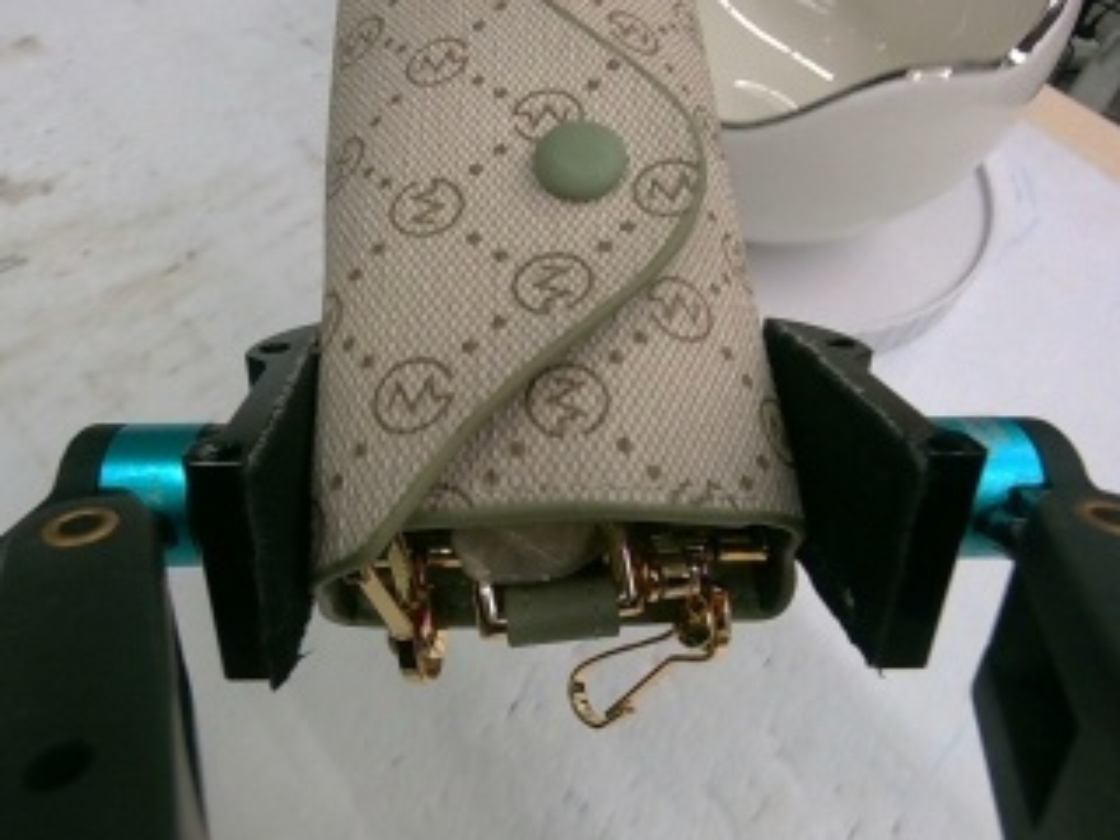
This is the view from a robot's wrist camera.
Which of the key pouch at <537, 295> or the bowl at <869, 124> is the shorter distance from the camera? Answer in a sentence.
The key pouch is closest.
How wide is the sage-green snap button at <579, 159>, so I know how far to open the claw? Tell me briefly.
Looks like 1.1 cm.
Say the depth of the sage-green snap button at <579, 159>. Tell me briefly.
About 9.1 cm from the camera.
